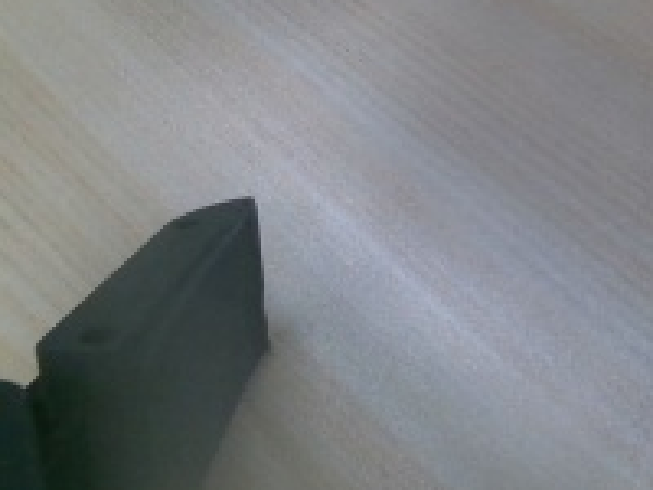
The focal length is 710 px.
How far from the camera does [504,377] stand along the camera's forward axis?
3.89 inches

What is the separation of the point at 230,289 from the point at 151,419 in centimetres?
2.0

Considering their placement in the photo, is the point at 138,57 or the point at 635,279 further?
the point at 138,57

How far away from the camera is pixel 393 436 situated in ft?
0.324

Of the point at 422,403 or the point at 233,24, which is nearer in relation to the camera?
the point at 422,403

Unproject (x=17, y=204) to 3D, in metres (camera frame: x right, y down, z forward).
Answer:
(-0.049, -0.007, 0.127)

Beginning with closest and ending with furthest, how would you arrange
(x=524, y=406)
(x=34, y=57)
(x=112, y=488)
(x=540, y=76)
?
(x=112, y=488) → (x=524, y=406) → (x=540, y=76) → (x=34, y=57)

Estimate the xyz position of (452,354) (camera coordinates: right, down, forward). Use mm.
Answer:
(18, 16, 102)

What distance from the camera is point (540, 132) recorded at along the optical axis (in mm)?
115

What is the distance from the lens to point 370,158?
11.9 cm

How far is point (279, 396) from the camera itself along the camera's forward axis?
10.4cm

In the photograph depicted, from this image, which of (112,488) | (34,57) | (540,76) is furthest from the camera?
(34,57)

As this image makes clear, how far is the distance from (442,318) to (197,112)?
0.057 meters

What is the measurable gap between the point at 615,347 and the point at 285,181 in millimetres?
58

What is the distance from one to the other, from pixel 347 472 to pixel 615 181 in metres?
0.060

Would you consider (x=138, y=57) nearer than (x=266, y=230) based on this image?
No

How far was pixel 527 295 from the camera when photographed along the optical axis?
10.3cm

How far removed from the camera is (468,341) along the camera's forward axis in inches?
4.03

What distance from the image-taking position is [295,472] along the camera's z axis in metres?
0.099

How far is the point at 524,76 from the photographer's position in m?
0.120

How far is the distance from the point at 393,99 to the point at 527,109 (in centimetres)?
2.3

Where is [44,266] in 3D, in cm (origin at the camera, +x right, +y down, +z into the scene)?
(-4.3, 0.3, 12.0)
